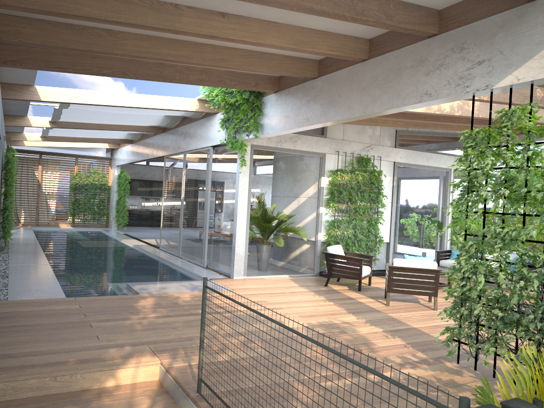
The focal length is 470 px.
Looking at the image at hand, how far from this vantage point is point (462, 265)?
4568mm

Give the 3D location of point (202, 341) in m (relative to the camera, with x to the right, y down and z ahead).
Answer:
(-0.55, 1.08, 3.70)

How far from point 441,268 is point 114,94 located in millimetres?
7315

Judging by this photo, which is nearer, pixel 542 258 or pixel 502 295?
pixel 542 258

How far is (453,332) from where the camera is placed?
15.4 ft

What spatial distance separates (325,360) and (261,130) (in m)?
4.81

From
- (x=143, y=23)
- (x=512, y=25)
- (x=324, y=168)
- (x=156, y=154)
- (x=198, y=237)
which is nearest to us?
(x=512, y=25)

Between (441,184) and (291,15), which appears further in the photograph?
(441,184)

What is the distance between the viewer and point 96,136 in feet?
53.1

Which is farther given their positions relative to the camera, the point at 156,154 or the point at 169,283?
the point at 156,154

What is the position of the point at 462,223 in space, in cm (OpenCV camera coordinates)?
(189, 20, 467)

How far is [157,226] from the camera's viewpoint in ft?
76.1

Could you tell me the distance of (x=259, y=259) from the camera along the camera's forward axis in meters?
9.51

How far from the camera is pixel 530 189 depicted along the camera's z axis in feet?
13.5

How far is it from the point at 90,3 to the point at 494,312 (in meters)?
4.65

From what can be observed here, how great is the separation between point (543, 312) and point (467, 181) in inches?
53.8

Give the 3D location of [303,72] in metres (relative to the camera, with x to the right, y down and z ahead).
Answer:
(0.46, -1.91, 6.85)

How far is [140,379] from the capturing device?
430 centimetres

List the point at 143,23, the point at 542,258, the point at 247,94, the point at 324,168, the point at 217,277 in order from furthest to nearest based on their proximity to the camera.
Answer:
the point at 324,168 → the point at 217,277 → the point at 247,94 → the point at 143,23 → the point at 542,258

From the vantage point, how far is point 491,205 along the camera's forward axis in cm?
1294

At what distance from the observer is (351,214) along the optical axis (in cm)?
1023

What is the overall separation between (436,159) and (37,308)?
372 inches

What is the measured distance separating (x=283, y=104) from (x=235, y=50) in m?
1.67
